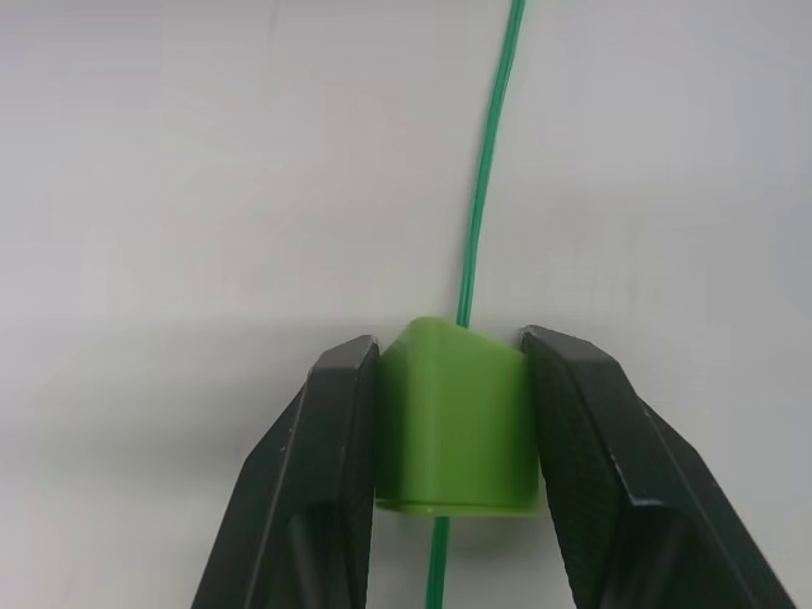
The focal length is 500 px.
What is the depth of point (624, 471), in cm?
6.0
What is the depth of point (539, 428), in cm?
8.4
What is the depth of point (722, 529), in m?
0.057
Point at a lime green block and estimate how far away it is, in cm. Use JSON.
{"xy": [454, 418], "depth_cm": 8.0}
